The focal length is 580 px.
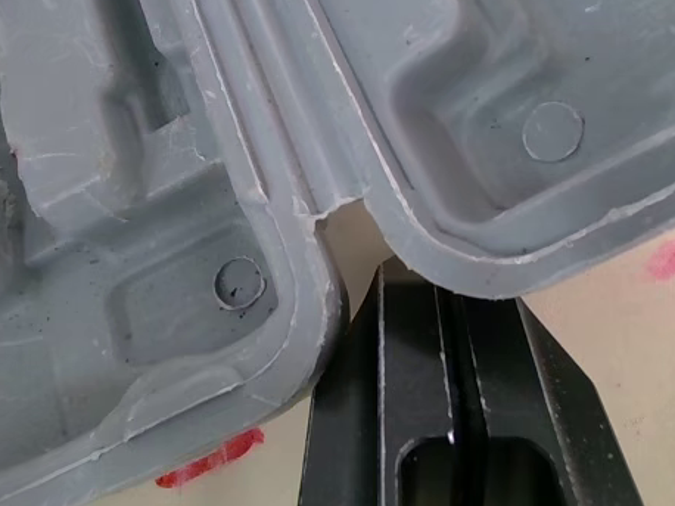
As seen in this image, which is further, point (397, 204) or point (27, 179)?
point (27, 179)

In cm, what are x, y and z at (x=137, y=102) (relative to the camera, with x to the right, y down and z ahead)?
(-3.6, -2.7, 10.5)

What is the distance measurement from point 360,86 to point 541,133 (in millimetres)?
27

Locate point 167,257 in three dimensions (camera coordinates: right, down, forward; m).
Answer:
(-0.031, 0.001, 0.107)

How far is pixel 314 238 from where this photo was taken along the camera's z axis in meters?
0.07

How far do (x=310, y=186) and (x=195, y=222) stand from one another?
0.118ft

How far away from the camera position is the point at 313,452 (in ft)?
0.20

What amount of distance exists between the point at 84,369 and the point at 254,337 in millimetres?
48

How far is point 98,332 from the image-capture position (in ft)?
0.35

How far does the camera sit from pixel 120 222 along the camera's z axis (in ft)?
0.34

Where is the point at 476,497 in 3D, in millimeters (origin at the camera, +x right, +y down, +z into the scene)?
(15, 26, 62)

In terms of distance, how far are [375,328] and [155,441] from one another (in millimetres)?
32

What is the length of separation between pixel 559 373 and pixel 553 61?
47 mm

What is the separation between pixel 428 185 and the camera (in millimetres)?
69

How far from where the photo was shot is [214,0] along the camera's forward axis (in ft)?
0.29

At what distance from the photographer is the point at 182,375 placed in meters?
0.08

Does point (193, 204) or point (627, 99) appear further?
point (193, 204)

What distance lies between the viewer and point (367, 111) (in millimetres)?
76

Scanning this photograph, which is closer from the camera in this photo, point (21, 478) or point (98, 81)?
point (21, 478)

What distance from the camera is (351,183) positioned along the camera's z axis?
0.07m
